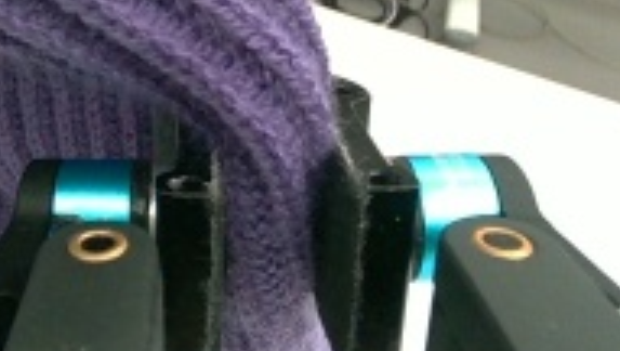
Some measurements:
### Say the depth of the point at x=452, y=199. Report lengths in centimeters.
It's about 8.7 centimeters away.

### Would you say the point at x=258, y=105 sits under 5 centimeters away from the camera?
no

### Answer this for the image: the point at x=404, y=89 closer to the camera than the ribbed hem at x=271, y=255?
no

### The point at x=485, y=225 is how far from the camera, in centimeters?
Close to 7.8 centimeters.

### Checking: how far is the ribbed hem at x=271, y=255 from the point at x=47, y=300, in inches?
Estimated: 1.5 inches.

